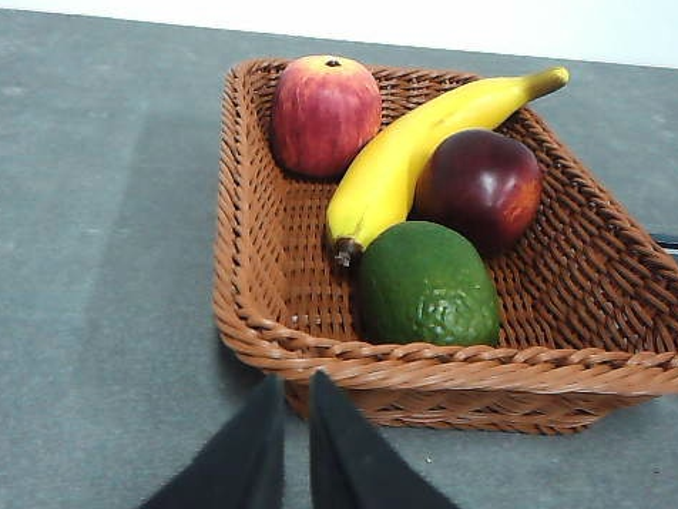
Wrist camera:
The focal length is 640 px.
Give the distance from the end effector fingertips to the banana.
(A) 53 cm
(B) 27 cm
B
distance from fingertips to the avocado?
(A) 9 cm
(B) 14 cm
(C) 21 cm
B
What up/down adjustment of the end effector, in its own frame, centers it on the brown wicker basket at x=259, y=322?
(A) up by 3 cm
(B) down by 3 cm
B
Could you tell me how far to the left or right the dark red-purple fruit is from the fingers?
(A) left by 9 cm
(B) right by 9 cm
B
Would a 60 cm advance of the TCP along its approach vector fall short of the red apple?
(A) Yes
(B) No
B
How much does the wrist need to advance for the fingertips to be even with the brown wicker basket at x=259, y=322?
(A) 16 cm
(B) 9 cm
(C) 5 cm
B
